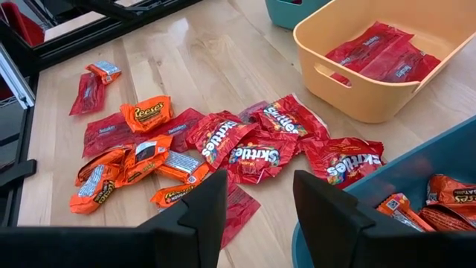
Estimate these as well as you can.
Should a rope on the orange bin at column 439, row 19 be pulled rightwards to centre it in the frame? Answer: no
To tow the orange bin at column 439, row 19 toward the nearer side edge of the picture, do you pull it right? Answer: yes
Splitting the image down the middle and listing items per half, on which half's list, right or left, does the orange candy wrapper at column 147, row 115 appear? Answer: left
